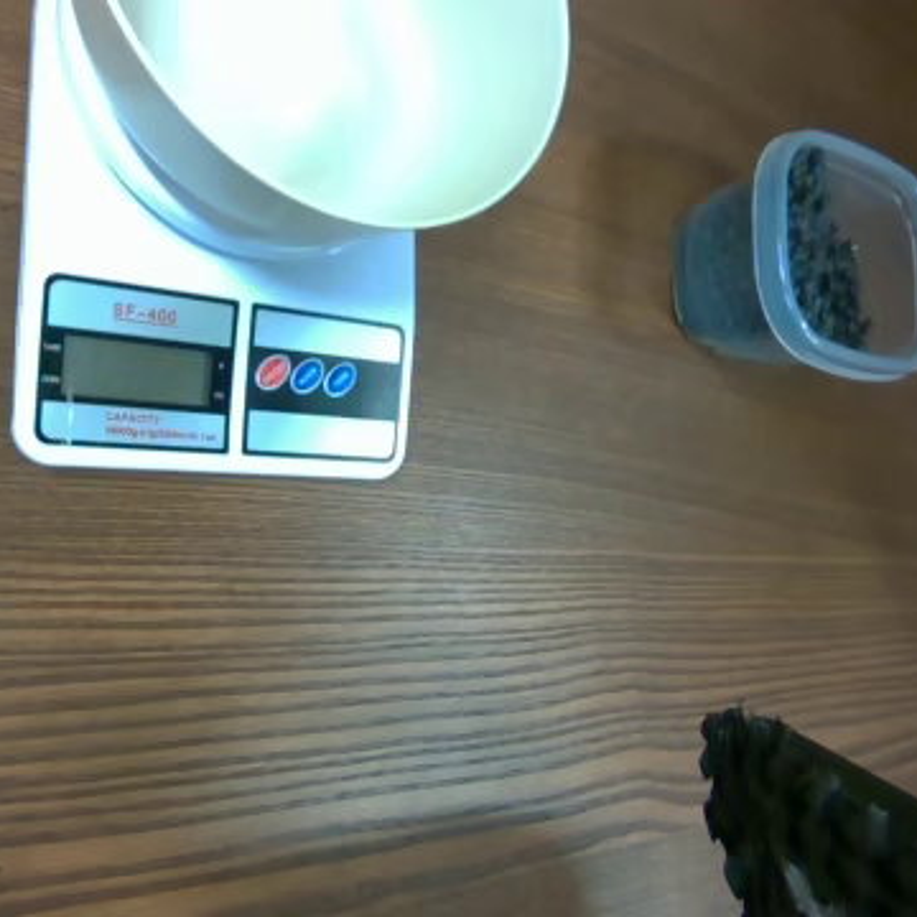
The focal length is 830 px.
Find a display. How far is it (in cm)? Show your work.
Pixel: (118, 370)
Edge pixels: (64, 366), (209, 376)
Span in pixels = sqrt((209 - 64)^2 + (376 - 366)^2) = 145 px
Physical span: about 4.9 cm
Distance from the camera = focal length * physical span / span in pixels = 830 * 4.9 / 145 = 28.0 cm
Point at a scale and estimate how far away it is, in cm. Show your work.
Pixel: (220, 345)
Edge pixels: (24, 231), (414, 253)
Span in pixels = sqrt((414 - 24)^2 + (253 - 231)^2) = 391 px
Physical span: about 15.0 cm
Distance from the camera = focal length * physical span / span in pixels = 830 * 15.0 / 391 = 31.8 cm
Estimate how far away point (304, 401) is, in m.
0.315
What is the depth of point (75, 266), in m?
0.270
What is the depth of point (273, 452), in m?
0.310
